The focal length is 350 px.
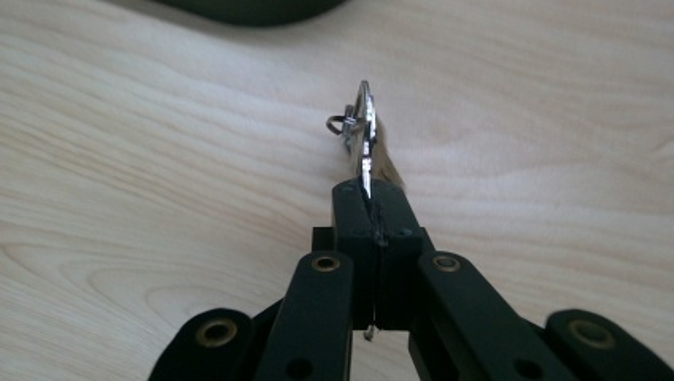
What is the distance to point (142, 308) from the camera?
0.17m

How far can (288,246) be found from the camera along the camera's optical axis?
0.559 ft

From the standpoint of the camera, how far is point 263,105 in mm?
175

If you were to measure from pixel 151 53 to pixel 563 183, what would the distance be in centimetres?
22.1

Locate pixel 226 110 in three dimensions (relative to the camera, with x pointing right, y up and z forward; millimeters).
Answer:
(-55, 41, 175)

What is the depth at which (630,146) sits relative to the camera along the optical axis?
17.4cm

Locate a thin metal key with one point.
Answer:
(366, 134)

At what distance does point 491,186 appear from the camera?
6.79 inches

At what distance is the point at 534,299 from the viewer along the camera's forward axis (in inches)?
6.67

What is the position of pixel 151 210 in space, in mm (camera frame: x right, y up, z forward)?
(-92, -9, 172)

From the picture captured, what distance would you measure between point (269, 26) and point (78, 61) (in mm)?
100

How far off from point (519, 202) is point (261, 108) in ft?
0.45

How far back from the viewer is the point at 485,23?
0.583 feet

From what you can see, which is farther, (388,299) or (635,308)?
(635,308)

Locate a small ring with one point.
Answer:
(339, 119)

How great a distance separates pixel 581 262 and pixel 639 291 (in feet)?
0.10

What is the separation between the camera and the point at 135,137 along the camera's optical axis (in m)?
0.17

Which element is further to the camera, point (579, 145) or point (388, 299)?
point (579, 145)

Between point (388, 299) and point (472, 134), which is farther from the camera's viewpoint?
point (472, 134)
